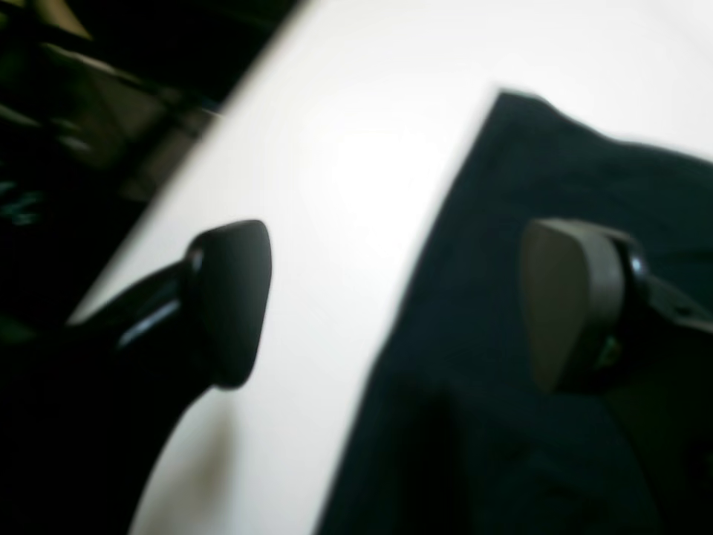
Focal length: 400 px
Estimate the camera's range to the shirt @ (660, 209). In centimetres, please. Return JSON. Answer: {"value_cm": 21.1}
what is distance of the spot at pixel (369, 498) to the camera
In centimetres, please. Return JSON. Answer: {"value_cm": 18.2}
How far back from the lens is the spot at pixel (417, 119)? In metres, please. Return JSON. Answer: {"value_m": 0.284}
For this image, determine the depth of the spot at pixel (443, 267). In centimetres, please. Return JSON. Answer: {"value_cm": 23.4}
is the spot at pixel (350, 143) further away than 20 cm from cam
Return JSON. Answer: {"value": true}
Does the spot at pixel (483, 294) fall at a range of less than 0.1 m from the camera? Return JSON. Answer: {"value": false}
